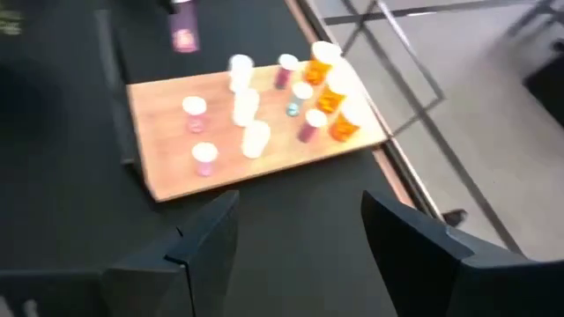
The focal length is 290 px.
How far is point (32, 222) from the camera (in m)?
0.38
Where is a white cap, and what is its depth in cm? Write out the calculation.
Pixel: (204, 150)
Opposite edges: (192, 152), (217, 152)
Apparent span = 217 − 192 = 25 px
True span ≈ 3.1 cm
Distance = focal length × true span / apparent span = 290 × 3.1 / 25 = 36.0 cm
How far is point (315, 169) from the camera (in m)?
0.51
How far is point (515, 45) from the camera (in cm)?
239.0
